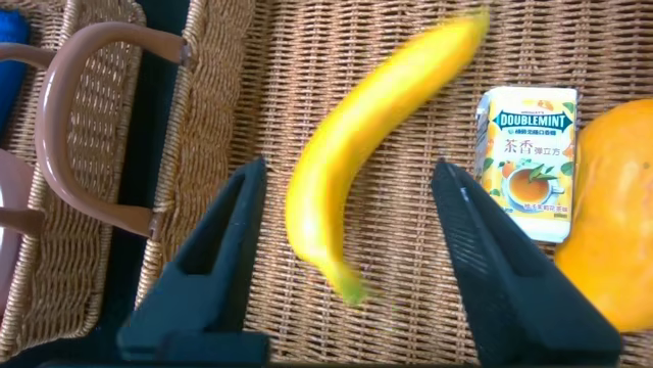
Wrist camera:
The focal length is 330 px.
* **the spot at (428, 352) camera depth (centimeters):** 21
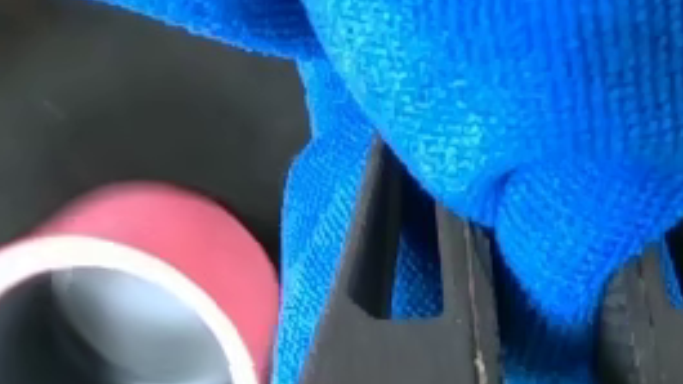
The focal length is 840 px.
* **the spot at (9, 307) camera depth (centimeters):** 27
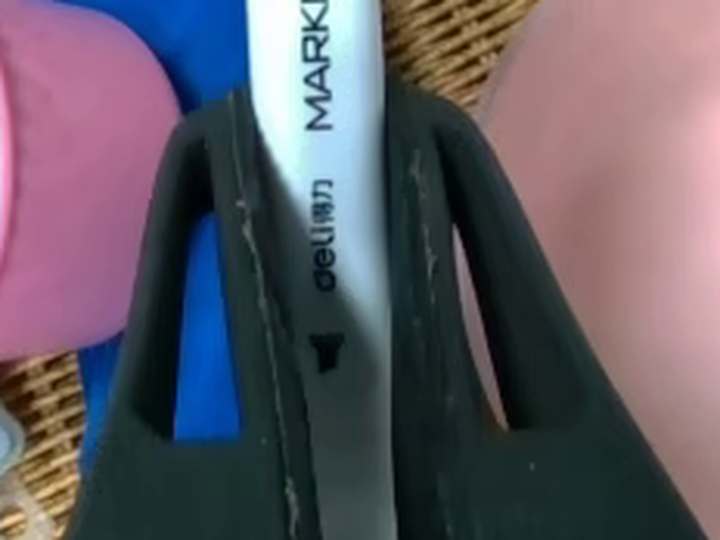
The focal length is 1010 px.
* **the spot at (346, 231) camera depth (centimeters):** 11
